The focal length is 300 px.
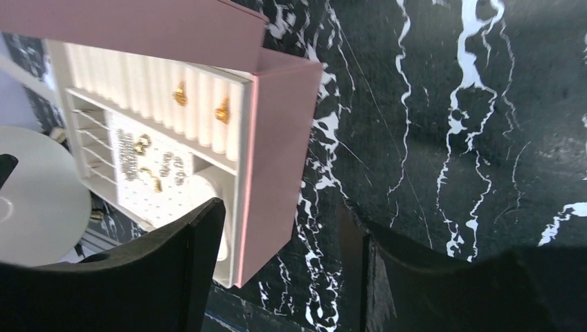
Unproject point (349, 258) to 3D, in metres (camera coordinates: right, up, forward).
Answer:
(0.021, -0.033, 0.112)

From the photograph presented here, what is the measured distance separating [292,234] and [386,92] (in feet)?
0.543

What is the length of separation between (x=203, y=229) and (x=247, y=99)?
0.278 ft

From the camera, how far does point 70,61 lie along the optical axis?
10.62 inches

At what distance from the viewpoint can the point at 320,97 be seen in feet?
0.756

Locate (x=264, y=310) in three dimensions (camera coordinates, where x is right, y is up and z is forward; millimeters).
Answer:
(-37, -178, 376)

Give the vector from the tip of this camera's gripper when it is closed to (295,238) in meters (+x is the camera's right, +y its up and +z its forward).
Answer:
(0.010, -0.052, 0.151)

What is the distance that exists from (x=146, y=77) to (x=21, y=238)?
1.292 ft

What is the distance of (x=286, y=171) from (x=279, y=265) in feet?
0.453

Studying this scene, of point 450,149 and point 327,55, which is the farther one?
point 327,55

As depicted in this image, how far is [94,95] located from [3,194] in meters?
0.286

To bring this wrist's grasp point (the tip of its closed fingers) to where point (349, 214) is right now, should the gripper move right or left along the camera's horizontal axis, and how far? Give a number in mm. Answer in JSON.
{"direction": "right", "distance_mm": 29}

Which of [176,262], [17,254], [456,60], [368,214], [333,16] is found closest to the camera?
[176,262]

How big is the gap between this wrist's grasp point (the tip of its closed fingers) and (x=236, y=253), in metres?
0.091

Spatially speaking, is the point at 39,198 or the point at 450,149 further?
the point at 39,198

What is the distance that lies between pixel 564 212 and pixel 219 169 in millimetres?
215

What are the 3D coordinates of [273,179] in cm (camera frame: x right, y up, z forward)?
(-1.5, -0.8, 22.1)

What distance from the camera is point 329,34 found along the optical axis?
210mm

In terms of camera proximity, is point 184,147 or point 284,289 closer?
point 184,147

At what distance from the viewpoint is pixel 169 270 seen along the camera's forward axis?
81 millimetres

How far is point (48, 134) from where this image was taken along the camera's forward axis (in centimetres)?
55.4

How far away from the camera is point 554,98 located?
15.8 centimetres

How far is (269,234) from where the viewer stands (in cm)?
25.2

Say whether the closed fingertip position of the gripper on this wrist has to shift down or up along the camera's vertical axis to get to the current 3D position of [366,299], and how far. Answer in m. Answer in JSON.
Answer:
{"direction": "down", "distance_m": 0.021}

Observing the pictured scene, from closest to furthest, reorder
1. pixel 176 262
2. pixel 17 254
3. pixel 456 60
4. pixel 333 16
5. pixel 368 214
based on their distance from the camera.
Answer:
pixel 176 262
pixel 456 60
pixel 333 16
pixel 368 214
pixel 17 254

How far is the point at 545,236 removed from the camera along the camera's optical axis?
0.183m

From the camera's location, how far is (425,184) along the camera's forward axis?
0.211 metres
